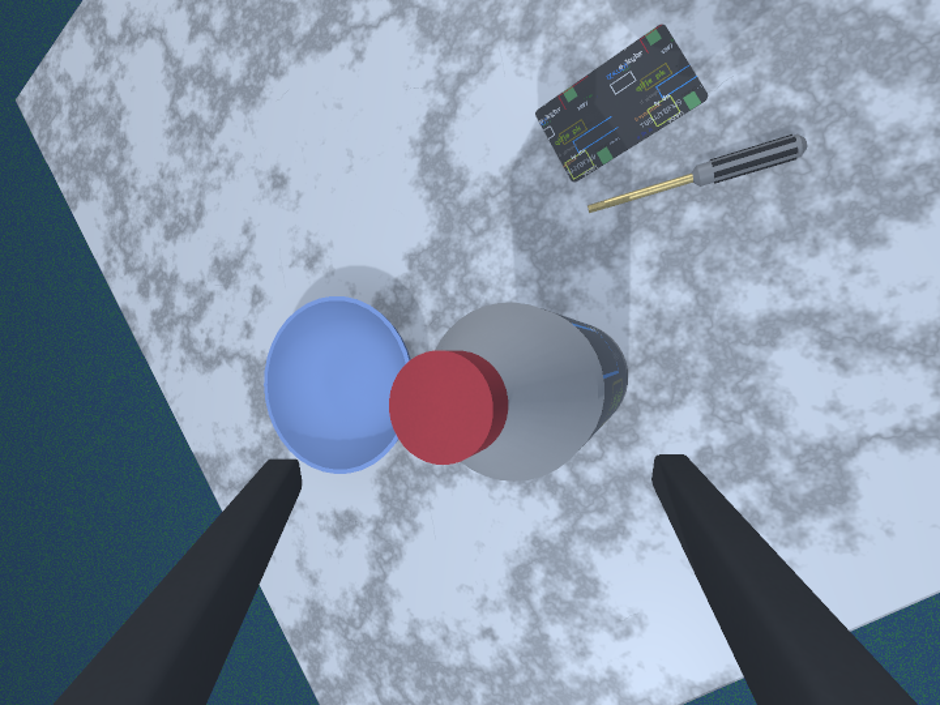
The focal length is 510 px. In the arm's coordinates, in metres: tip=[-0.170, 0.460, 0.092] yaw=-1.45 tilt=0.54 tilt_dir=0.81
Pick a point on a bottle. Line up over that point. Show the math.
Bottle: at (538, 381)
Where the gripper would land: (537, 433)
Offset right in the image ≈ 0.001 m
Offset up in the image ≈ 0.016 m
Image right, in the arm's axes = (cos(yaw), sin(yaw)) = (cos(-1.45), sin(-1.45)) = (0.121, -0.993)
Image up, in the arm's axes = (-sin(yaw), cos(yaw)) = (0.993, 0.121)
Move = offset right · image right + offset up · image up = 0.001 · (0.121, -0.993) + 0.016 · (0.993, 0.121) = (0.016, 0.001) m
New position = tip + move = (-0.170, 0.460) + (0.016, 0.001) = (-0.154, 0.461) m
Length of the move = √(0.016² + 0.001²) = 0.016 m
Lined up before the move (within 0.02 m)? 0.016 < 0.02, so yes
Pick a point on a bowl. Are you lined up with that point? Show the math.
Bowl: at (334, 384)
Where the gripper would land: (537, 433)
Offset right in the image ≈ -0.190 m
Offset up in the image ≈ 0.006 m
Image right, in the arm's axes = (cos(yaw), sin(yaw)) = (cos(-1.45), sin(-1.45)) = (0.121, -0.993)
Image up, in the arm's axes = (-sin(yaw), cos(yaw)) = (0.993, 0.121)
Move = offset right · image right + offset up · image up = -0.190 · (0.121, -0.993) + 0.006 · (0.993, 0.121) = (-0.017, 0.189) m
New position = tip + move = (-0.170, 0.460) + (-0.017, 0.189) = (-0.187, 0.649) m
Length of the move = √((-0.017)² + 0.189²) = 0.190 m
Lined up (within 0.02 m)? 0.190 ≥ 0.02, so no
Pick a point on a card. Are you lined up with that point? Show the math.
Card: at (620, 103)
Where the gripper would land: (537, 433)
Offset right in the image ≈ 0.014 m
Offset up in the image ≈ 0.173 m
Image right, in the arm's axes = (cos(yaw), sin(yaw)) = (cos(-1.45), sin(-1.45)) = (0.121, -0.993)
Image up, in the arm's axes = (-sin(yaw), cos(yaw)) = (0.993, 0.121)
Move = offset right · image right + offset up · image up = 0.014 · (0.121, -0.993) + 0.173 · (0.993, 0.121) = (0.173, 0.007) m
New position = tip + move = (-0.170, 0.460) + (0.173, 0.007) = (0.003, 0.467) m
Length of the move = √(0.173² + 0.007²) = 0.173 m
Lined up (within 0.02 m)? 0.173 ≥ 0.02, so no
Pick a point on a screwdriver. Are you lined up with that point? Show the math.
Screwdriver: at (722, 169)
Where the gripper would land: (537, 433)
Offset right in the image ≈ 0.066 m
Offset up in the image ≈ 0.122 m
Image right, in the arm's axes = (cos(yaw), sin(yaw)) = (cos(-1.45), sin(-1.45)) = (0.121, -0.993)
Image up, in the arm's axes = (-sin(yaw), cos(yaw)) = (0.993, 0.121)
Move = offset right · image right + offset up · image up = 0.066 · (0.121, -0.993) + 0.122 · (0.993, 0.121) = (0.129, -0.051) m
New position = tip + move = (-0.170, 0.460) + (0.129, -0.051) = (-0.041, 0.409) m
Length of the move = √(0.129² + (-0.051)²) = 0.139 m
Lined up (within 0.02 m)? 0.139 ≥ 0.02, so no
